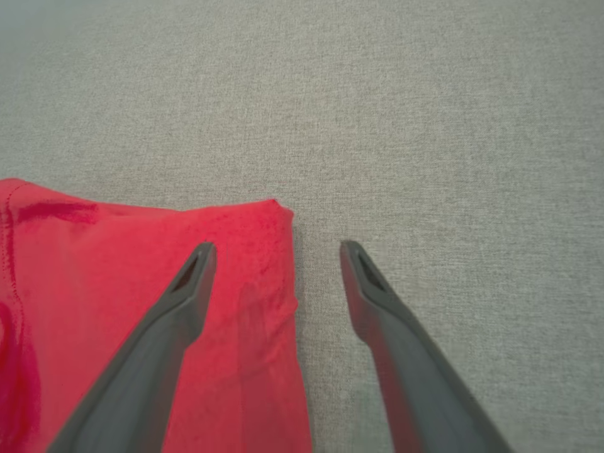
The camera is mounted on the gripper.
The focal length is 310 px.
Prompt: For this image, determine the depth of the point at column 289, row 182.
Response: approx. 20.0cm

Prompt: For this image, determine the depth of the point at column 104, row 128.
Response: approx. 24.2cm

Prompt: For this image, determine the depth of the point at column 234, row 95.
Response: approx. 23.4cm

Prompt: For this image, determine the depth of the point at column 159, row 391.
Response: approx. 6.2cm

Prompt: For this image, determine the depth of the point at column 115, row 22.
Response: approx. 31.0cm

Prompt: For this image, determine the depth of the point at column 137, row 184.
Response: approx. 21.7cm

